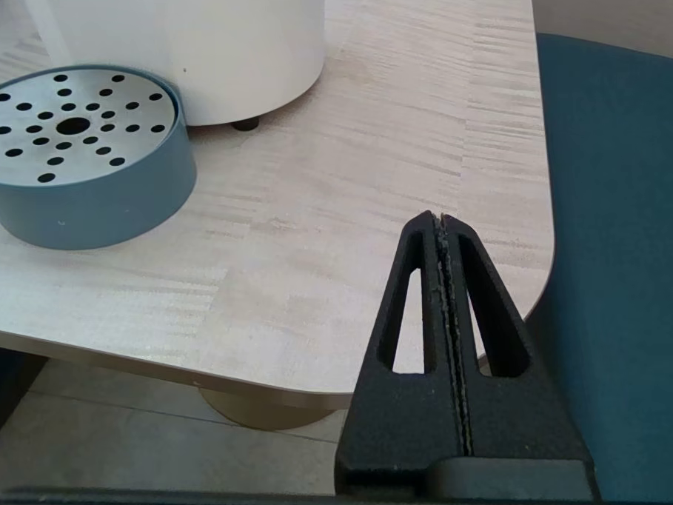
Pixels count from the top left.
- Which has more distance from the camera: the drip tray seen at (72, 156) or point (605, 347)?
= point (605, 347)
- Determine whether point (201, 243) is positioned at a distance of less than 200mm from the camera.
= no
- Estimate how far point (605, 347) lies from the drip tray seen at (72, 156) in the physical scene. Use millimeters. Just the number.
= 572
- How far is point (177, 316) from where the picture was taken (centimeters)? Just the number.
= 25.8
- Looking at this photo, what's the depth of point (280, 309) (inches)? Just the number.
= 10.3
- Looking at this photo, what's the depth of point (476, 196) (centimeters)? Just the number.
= 32.2
